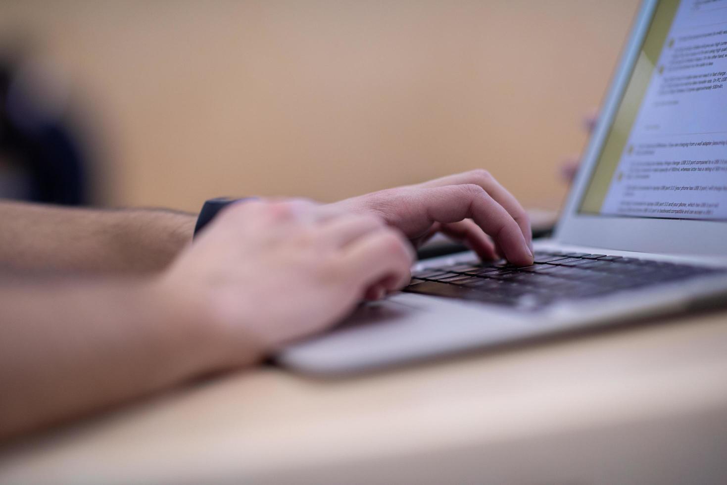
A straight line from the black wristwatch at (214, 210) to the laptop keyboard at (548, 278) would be 0.22 metres long.
